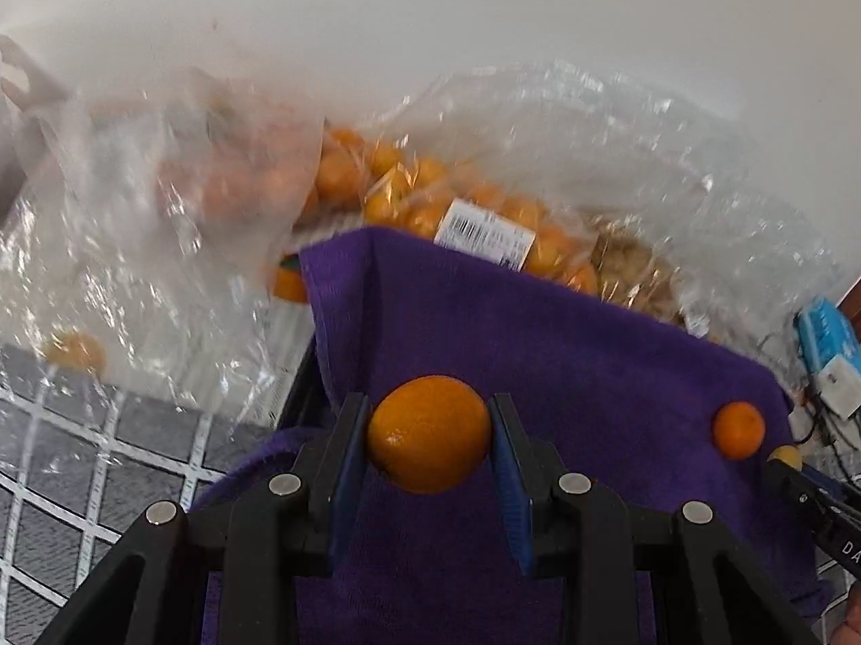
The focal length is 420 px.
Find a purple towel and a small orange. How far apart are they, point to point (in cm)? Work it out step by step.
Purple towel: at (428, 616), depth ≈ 12.6 cm
Small orange: at (428, 436), depth ≈ 9.7 cm
Gap across the image ≈ 8.9 cm
Depth gap = 12.6 - 9.7 = 2.9 cm
Distance = √(gap across the image² + depth gap²) = √(8.9² + 2.9²) = 9.4 cm
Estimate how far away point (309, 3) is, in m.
0.246
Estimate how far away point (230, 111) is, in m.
0.211
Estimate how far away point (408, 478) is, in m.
0.098
